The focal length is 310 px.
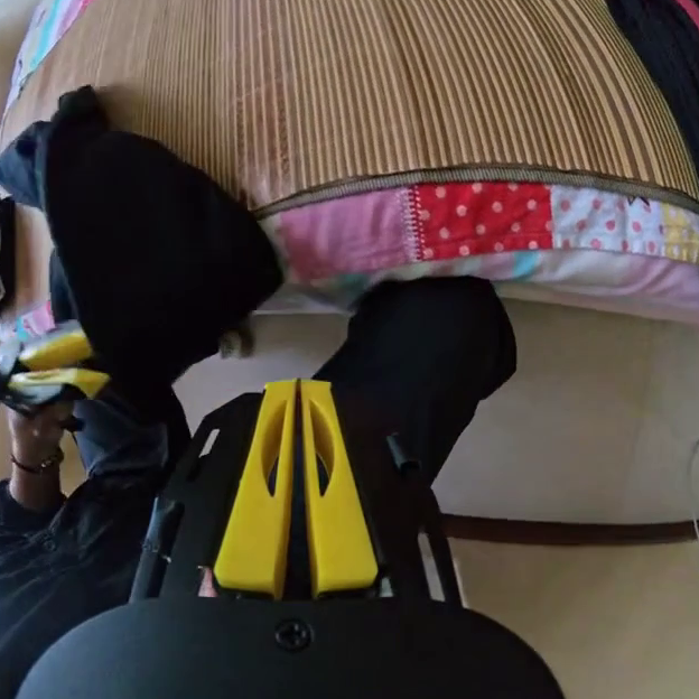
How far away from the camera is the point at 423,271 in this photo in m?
0.27

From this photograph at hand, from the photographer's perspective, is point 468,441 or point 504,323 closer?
point 504,323

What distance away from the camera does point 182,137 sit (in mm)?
280

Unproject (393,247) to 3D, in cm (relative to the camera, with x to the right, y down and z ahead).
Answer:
(3.8, -8.4, 25.4)

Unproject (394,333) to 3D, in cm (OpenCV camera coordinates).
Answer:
(3.8, -1.4, 26.4)

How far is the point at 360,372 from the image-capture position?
0.837 feet

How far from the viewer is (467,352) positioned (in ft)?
0.85

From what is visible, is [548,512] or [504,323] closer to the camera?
[504,323]

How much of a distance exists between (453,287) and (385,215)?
8.3cm

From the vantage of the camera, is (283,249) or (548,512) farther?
(548,512)

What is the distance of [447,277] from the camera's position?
272 mm

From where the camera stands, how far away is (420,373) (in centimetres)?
24.3

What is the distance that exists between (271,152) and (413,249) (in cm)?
15.4

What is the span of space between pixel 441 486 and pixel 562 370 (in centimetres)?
46.7

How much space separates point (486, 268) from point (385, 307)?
9.4cm

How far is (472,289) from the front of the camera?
0.881 feet

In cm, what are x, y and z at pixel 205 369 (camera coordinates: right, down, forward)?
(-50.4, 6.1, 102.6)

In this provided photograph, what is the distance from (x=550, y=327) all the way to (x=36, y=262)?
3.833 ft

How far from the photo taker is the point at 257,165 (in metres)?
0.26

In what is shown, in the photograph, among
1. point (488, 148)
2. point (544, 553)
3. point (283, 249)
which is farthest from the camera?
point (544, 553)

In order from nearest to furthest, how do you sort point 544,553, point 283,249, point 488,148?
point 488,148 < point 283,249 < point 544,553

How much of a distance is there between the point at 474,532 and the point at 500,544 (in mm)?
89

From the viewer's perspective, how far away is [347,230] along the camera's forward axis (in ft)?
0.83
